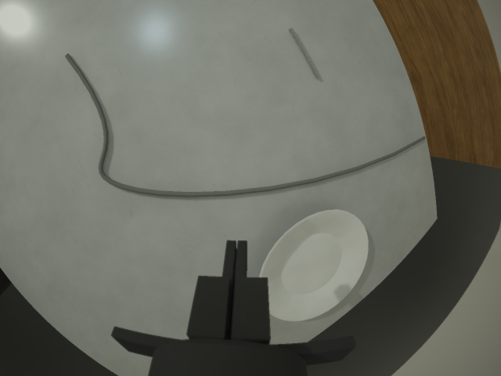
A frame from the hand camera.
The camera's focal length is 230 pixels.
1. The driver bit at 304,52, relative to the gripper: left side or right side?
Should be right.
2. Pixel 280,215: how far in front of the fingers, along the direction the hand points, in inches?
Approx. 4.5 in.
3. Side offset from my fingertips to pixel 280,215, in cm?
My estimate is 4.3 cm to the right.
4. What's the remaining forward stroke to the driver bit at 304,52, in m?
Roughly 0.178 m.
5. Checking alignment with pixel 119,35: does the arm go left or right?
Left.
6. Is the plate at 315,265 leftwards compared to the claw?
No
